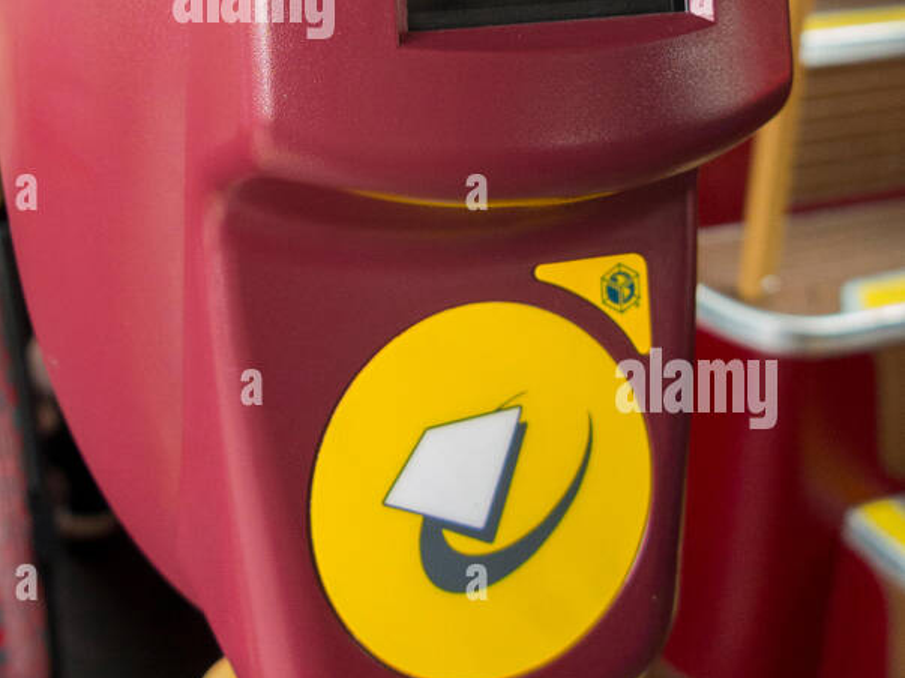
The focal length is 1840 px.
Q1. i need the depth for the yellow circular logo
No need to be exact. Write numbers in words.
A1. forty-one centimetres

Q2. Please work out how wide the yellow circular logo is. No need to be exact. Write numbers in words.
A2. nine centimetres

